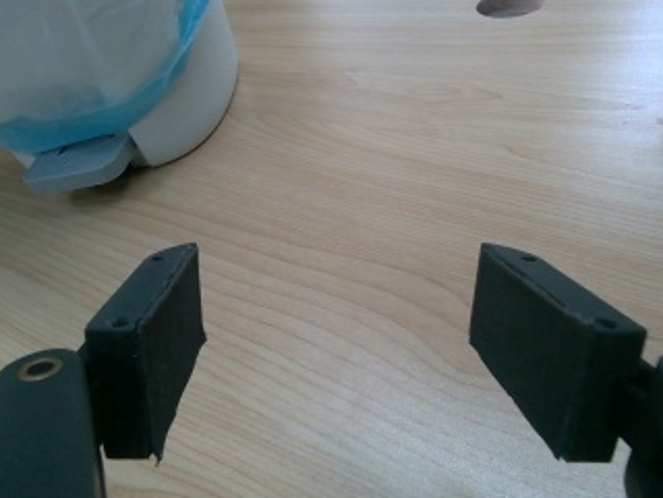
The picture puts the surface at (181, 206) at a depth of 26.8cm.
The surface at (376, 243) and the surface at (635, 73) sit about 19.1cm from each other.
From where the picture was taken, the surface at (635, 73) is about 27.3cm away.
